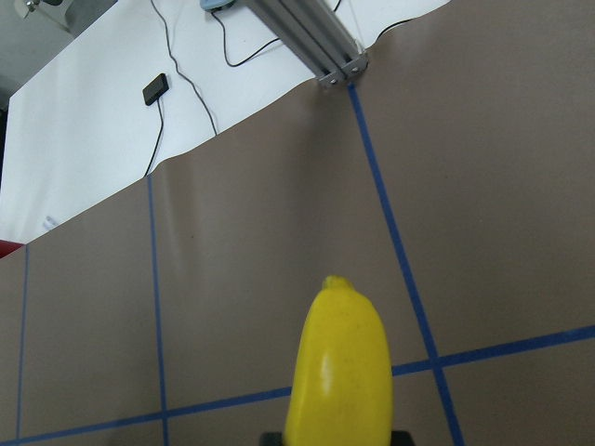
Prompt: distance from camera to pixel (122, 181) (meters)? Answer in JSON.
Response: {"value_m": 0.986}

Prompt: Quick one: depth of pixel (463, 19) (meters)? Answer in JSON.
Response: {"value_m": 0.504}

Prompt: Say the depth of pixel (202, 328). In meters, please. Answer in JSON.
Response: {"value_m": 0.611}

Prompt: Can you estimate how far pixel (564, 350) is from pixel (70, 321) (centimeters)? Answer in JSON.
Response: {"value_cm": 77.5}

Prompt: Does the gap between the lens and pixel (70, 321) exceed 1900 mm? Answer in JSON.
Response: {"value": false}

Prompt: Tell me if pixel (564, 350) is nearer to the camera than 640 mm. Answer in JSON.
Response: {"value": true}

